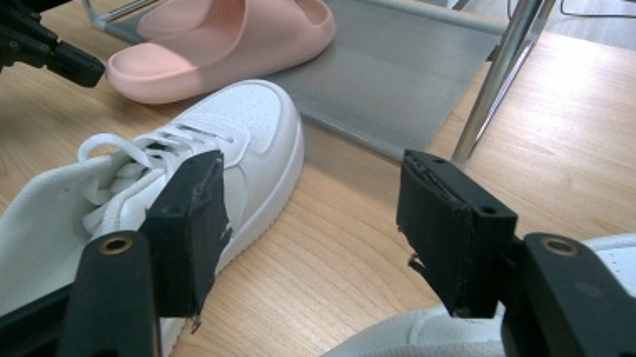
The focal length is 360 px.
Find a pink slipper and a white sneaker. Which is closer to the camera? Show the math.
Pink slipper: pixel (262, 30), depth ~ 35.3 cm
White sneaker: pixel (85, 201), depth ~ 18.3 cm
Compare the depths: 18.3 < 35.3
Closer: white sneaker
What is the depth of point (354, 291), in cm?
22.1
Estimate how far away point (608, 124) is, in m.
0.312
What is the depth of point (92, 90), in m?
0.384
